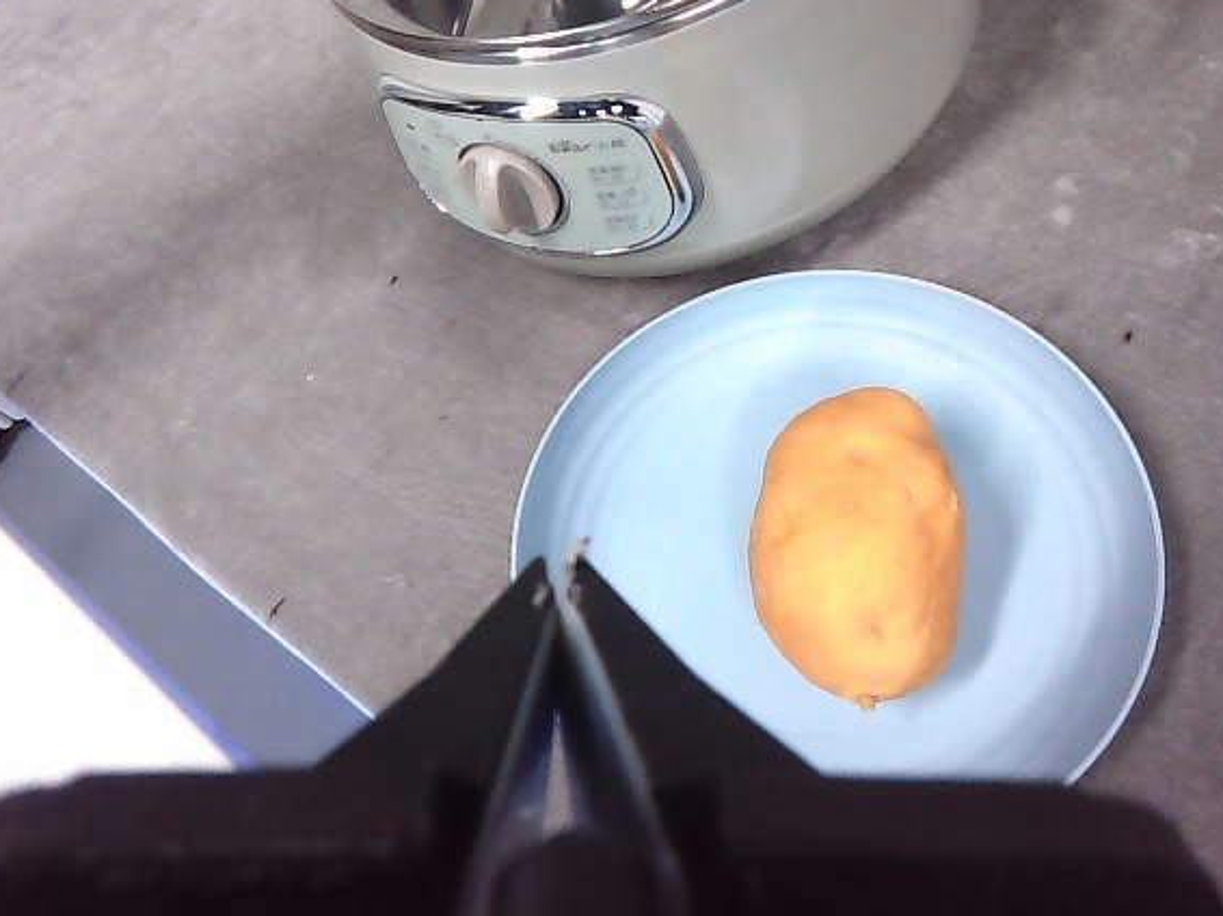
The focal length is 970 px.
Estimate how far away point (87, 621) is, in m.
0.426
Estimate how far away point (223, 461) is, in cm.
43.8
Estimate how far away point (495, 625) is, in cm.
10.7
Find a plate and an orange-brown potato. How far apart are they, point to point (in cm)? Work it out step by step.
Plate: at (644, 467), depth ≈ 36.3 cm
Orange-brown potato: at (856, 539), depth ≈ 27.1 cm
Difference in the image plane ≈ 5.2 cm
Depth difference = 36.3 - 27.1 = 9.2 cm
Total distance = sqrt(difference in the image plane^2 + depth difference^2) = sqrt(5.2^2 + 9.2^2) = 10.6 cm
